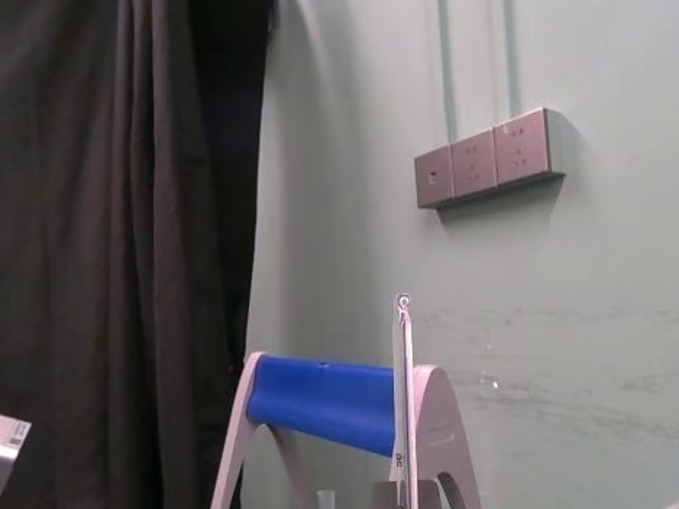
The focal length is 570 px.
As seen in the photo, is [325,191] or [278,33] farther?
[278,33]

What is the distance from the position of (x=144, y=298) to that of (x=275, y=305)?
16.94 inches

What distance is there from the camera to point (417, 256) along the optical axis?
3.290 feet

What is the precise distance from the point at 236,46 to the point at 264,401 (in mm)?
1032

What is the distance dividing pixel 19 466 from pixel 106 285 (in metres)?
0.391

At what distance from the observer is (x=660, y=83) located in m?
0.653

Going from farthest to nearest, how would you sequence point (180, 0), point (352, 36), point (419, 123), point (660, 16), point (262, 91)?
point (262, 91) > point (352, 36) > point (180, 0) > point (419, 123) > point (660, 16)

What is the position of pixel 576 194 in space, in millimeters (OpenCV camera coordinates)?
(313, -79, 741)

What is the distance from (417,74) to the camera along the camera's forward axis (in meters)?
1.007

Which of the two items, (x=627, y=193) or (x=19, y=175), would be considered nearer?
(x=627, y=193)

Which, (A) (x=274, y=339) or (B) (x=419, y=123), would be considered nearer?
(B) (x=419, y=123)

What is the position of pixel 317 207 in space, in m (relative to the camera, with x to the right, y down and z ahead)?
(-0.047, -0.103, 1.283)

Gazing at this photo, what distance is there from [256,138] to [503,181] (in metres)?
0.753

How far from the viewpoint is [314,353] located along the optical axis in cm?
128.4

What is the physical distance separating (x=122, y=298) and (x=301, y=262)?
41.4 centimetres

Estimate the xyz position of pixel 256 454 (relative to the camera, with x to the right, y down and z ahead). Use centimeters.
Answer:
(-21.0, 51.2, 143.5)

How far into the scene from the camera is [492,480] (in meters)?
0.844

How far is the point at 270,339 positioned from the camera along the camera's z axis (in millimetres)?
1470

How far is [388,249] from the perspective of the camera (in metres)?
1.071

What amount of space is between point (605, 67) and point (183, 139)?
696 mm

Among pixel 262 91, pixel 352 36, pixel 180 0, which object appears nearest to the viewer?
pixel 180 0

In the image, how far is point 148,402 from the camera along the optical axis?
1.048m

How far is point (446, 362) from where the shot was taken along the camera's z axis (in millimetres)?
935
